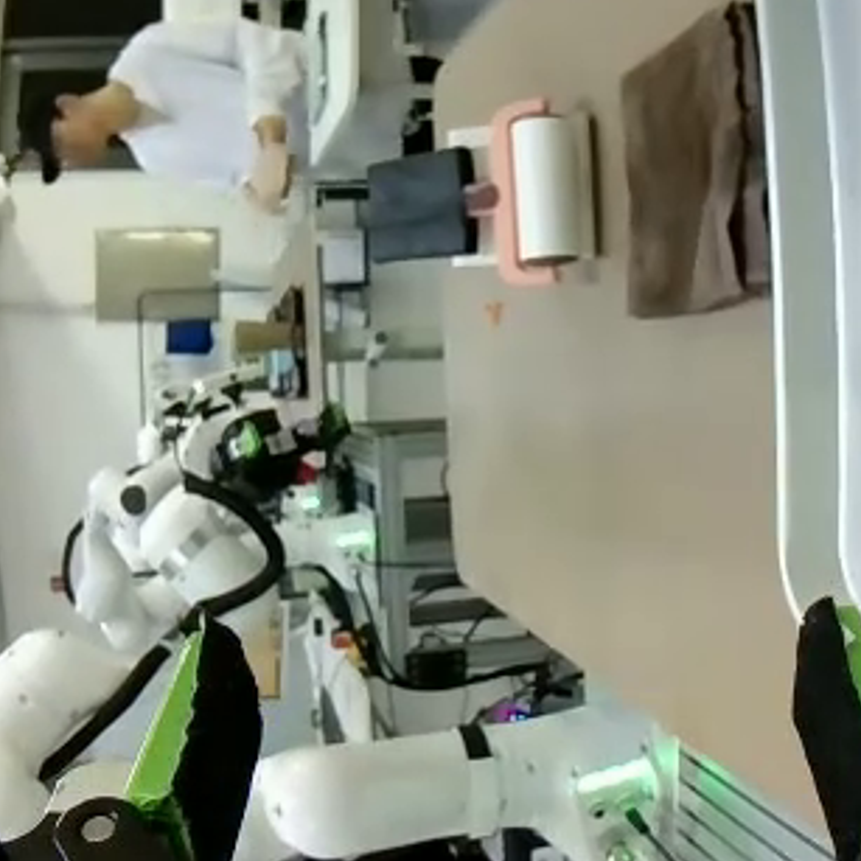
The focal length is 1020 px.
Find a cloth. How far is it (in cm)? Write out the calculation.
Pixel: (696, 178)
Opposite edges: (691, 27), (700, 313)
Size in the image = √((700 - 691)² + (313 - 27)²) = 286 px
Real size ≈ 16.7 cm
Distance = focal length × real size / size in the image = 1020 × 16.7 / 286 = 59.6 cm
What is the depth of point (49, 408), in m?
5.243
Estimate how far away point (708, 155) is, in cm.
56.3
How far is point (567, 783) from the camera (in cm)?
93.8
